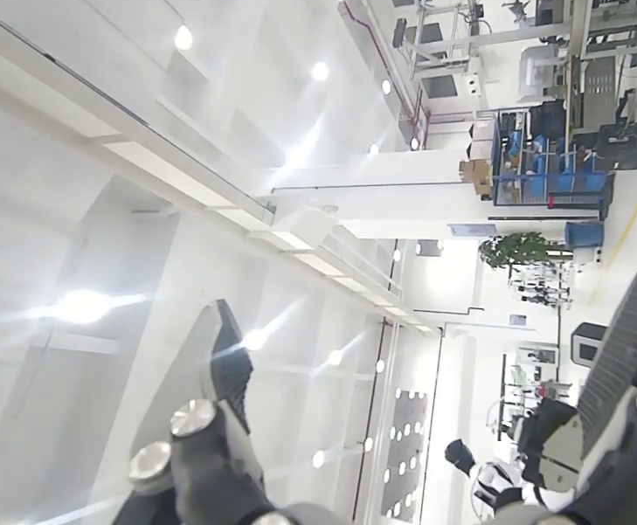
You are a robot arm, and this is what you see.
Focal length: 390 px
How far back from the lens is point (552, 64)?
A: 1043 cm B: 1779 cm C: 359 cm D: 612 cm
C
From the camera, how far is point (3, 160)?
A: 223 cm B: 441 cm
B
Please identify which of point (102, 329) and point (276, 198) is nearest the camera.
A: point (102, 329) B: point (276, 198)
A
